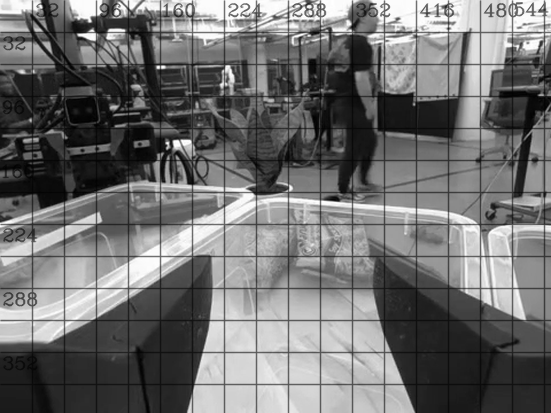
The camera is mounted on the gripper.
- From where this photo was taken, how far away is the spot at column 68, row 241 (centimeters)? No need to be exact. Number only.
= 37
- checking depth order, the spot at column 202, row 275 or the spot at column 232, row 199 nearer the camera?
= spot at column 202, row 275
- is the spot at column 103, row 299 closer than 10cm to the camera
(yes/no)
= No
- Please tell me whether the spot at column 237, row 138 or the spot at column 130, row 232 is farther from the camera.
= spot at column 237, row 138
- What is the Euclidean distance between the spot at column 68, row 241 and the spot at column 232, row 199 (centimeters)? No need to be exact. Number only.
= 18
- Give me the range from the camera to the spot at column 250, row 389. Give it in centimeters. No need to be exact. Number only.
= 32
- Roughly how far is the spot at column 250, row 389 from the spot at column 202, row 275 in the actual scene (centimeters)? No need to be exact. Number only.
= 27
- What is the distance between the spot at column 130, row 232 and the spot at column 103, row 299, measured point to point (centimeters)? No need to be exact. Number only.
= 28
